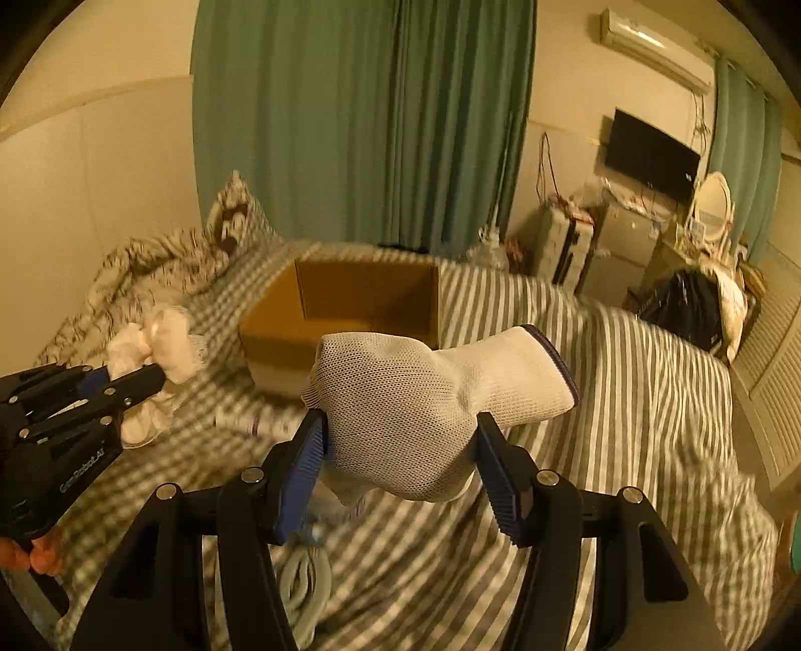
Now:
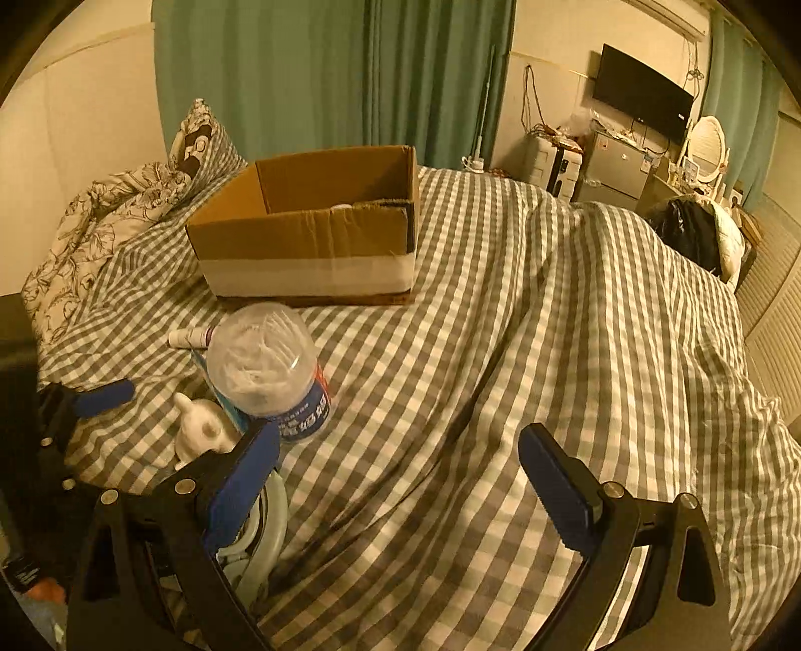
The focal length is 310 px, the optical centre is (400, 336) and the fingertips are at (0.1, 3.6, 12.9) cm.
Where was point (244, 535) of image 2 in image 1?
[295, 594]
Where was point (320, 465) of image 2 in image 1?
[356, 546]
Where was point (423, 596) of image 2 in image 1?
[432, 639]
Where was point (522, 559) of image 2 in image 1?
[501, 619]
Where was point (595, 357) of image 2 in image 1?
[575, 475]
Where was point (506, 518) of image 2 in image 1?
[494, 590]
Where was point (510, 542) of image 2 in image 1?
[494, 606]
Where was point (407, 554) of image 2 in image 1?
[420, 611]
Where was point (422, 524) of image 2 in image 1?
[432, 590]
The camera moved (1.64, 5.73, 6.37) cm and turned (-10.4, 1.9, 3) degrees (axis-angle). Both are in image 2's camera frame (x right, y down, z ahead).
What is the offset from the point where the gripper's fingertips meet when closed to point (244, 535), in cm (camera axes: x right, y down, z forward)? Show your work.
Same point in image 1: (295, 594)
Lens distortion: too large to triangulate
Depth by eye ≈ 14.5 cm
Right of the camera ≈ -9.7 cm
Down from the camera ≈ 12.4 cm
Offset = (right, down, depth) − fingertips = (-9.7, 12.4, 14.5) − (0.1, 3.6, 12.9) = (-9.8, 8.8, 1.6) cm
Would the fingertips close on that exact spot? no
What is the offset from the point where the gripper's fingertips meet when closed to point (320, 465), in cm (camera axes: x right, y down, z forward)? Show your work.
Same point in image 1: (356, 546)
Lens distortion: noticeable, but triangulation still works here
Without the rotation = (356, 546) rotated by (10.4, -1.9, -3) degrees = (359, 475)
Disparity in x = 359 − 320 = 39 px
Pixels from centre = 359 − 400 = -41 px
Depth = (focal length × move right − pixels from centre × move ahead) / disparity = (310 × 1.64 − (-41) × 6.37) / 39 = (508.4 − (-261.17)) / 39 = 769.57 / 39 = 19.7 cm
Right of the camera ≈ -5.5 cm
Down from the camera ≈ 9.0 cm
Offset = (right, down, depth) − fingertips = (-5.5, 9.0, 19.7) − (0.1, 3.6, 12.9) = (-5.6, 5.4, 6.8) cm
Would the fingertips close on that exact spot? no
